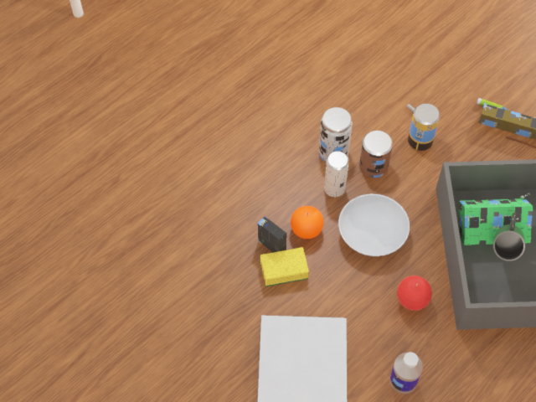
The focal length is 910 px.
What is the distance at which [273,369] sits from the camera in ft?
6.59

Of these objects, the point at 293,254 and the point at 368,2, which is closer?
the point at 293,254

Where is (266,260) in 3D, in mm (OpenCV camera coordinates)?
(-3, 139, 2128)

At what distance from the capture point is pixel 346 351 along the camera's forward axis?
202.9 cm

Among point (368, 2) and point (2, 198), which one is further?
point (368, 2)

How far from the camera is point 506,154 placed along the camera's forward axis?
2.32 meters

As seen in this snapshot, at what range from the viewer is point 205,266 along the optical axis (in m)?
2.16

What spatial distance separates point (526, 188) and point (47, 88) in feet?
4.21

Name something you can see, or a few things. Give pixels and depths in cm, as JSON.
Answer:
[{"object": "can", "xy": [336, 173], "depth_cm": 216.3}, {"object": "sponge", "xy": [284, 266], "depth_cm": 211.9}]

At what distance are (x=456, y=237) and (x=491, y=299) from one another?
0.18 m

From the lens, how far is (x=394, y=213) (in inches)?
87.08

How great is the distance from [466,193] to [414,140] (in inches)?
7.33

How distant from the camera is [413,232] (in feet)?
7.25

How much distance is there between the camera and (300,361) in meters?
2.02

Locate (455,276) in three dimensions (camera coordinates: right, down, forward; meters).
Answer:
(0.429, 0.174, 2.075)

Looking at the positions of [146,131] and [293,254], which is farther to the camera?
[146,131]

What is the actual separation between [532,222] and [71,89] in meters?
1.25

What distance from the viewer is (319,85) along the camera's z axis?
243.9cm
